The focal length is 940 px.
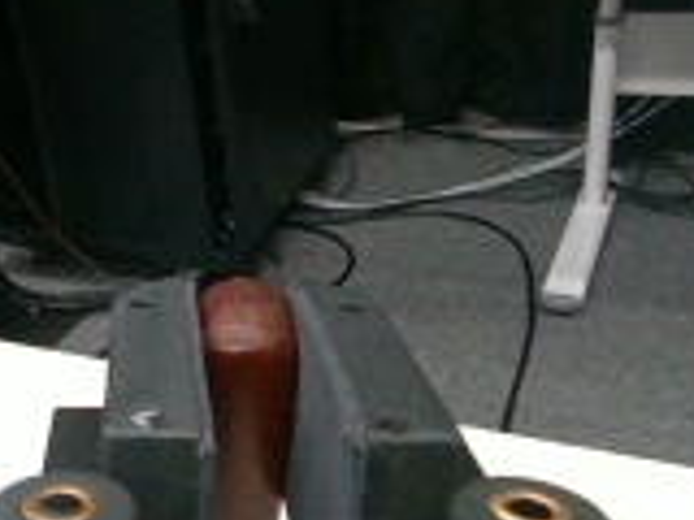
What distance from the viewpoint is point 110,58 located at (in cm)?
146.3

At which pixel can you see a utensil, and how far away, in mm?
(249, 396), 97 mm

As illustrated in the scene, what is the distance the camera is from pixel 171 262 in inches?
65.57

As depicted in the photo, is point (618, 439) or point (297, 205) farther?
point (297, 205)

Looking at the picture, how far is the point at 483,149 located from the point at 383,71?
303 millimetres

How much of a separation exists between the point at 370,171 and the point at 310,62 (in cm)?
35.8

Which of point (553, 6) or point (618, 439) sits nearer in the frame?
point (618, 439)

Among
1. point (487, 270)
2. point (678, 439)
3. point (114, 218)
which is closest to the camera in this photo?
point (678, 439)

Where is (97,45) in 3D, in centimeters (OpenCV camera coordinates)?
(-39.2, -34.1, 145.2)

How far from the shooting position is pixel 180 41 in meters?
1.453

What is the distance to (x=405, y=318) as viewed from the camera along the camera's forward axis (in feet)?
5.633

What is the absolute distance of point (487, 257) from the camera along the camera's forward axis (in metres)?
1.879

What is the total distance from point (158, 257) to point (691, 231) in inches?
39.66

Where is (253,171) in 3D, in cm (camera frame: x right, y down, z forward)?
(-17.1, -16.0, 170.3)

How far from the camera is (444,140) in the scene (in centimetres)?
232.2

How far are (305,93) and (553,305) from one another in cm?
64.0

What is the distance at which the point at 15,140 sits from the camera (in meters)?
1.540

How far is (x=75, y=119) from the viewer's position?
4.980ft
